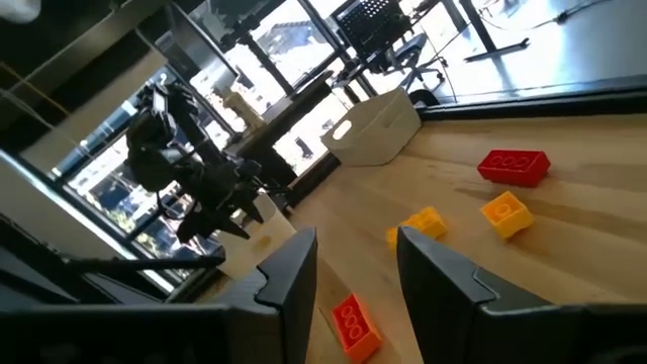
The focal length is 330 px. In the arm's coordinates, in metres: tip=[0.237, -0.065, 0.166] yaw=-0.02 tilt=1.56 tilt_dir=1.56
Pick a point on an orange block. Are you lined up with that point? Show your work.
Orange block: pixel (358, 334)
Where the gripper would land, going straight down: below the picture
Error right in the picture: about -0.105 m
Error up in the picture: about 0.143 m
Picture right, in the arm's axes = (cos(yaw), sin(yaw)) = (cos(-0.02), sin(-0.02)) = (1.000, -0.020)
Picture up, in the arm's axes = (-sin(yaw), cos(yaw)) = (0.020, 1.000)
Move = error right * picture right + error up * picture up = -0.105 * (1.000, -0.020) + 0.143 * (0.020, 1.000) = (-0.102, 0.145) m
New position = tip + move = (0.237, -0.065) + (-0.102, 0.145) = (0.135, 0.080) m
Length of the move = sqrt((-0.102)^2 + 0.145^2) = 0.177 m
Lined up (within 0.02 m)? 0.177 >= 0.02, so no
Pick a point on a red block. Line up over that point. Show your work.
Red block: pixel (511, 167)
Where the gripper would land, going straight down: below the picture
Error right in the picture: about 0.108 m
Error up in the picture: about 0.231 m
Picture right, in the arm's axes = (cos(yaw), sin(yaw)) = (cos(-0.02), sin(-0.02)) = (1.000, -0.020)
Picture up, in the arm's axes = (-sin(yaw), cos(yaw)) = (0.020, 1.000)
Move = error right * picture right + error up * picture up = 0.108 * (1.000, -0.020) + 0.231 * (0.020, 1.000) = (0.113, 0.229) m
New position = tip + move = (0.237, -0.065) + (0.113, 0.229) = (0.350, 0.164) m
Length of the move = sqrt(0.113^2 + 0.229^2) = 0.255 m
Lined up to begin with (within 0.02 m)? 0.255 >= 0.02, so no
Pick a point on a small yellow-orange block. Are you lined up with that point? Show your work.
Small yellow-orange block: pixel (506, 212)
Where the gripper would land, going straight down: below the picture
Error right in the picture: about 0.071 m
Error up in the picture: about 0.170 m
Picture right, in the arm's axes = (cos(yaw), sin(yaw)) = (cos(-0.02), sin(-0.02)) = (1.000, -0.020)
Picture up, in the arm's axes = (-sin(yaw), cos(yaw)) = (0.020, 1.000)
Move = error right * picture right + error up * picture up = 0.071 * (1.000, -0.020) + 0.170 * (0.020, 1.000) = (0.074, 0.169) m
New position = tip + move = (0.237, -0.065) + (0.074, 0.169) = (0.311, 0.104) m
Length of the move = sqrt(0.074^2 + 0.169^2) = 0.184 m
Lined up (within 0.02 m)? 0.184 >= 0.02, so no
